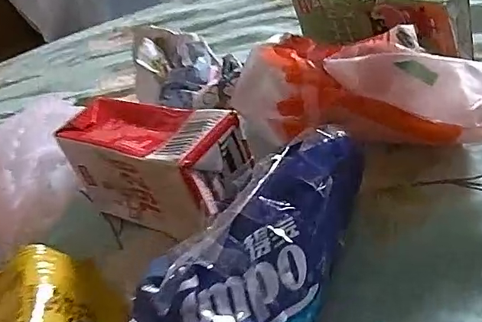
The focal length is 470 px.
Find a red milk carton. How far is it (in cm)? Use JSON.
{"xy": [154, 162], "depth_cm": 16.0}
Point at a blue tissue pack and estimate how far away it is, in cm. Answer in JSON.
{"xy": [260, 250], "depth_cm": 12.9}
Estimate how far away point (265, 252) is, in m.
0.13
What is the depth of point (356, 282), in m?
0.15
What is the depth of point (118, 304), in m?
0.18
